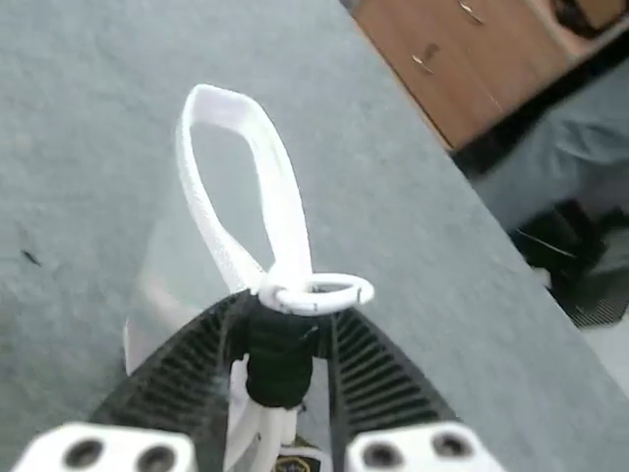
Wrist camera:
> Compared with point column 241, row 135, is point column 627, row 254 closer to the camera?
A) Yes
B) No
B)
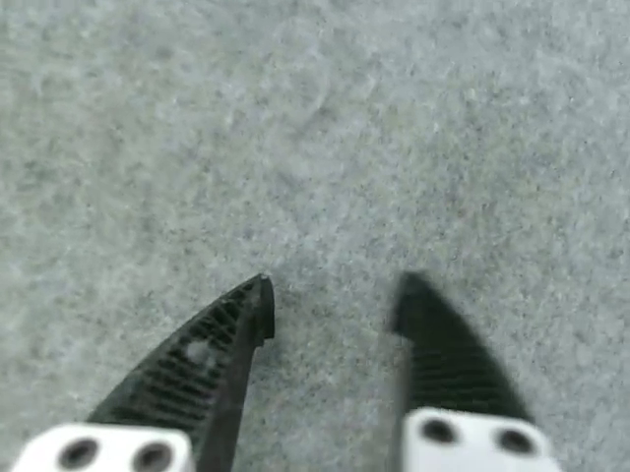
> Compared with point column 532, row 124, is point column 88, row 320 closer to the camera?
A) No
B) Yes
B)
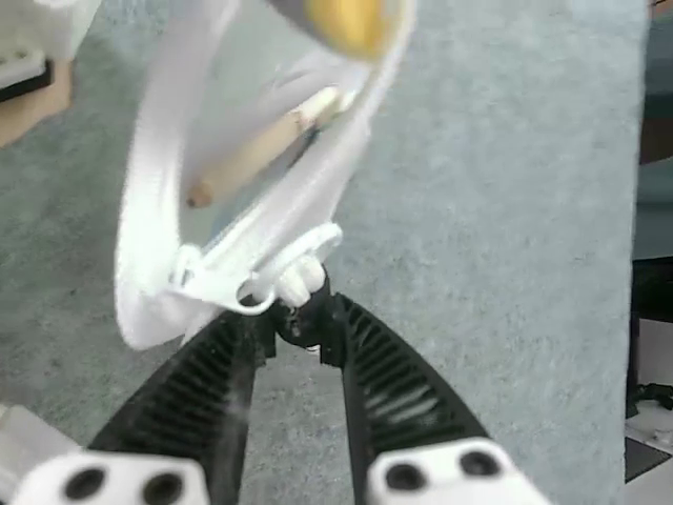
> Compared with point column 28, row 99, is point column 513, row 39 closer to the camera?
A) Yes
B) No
B)
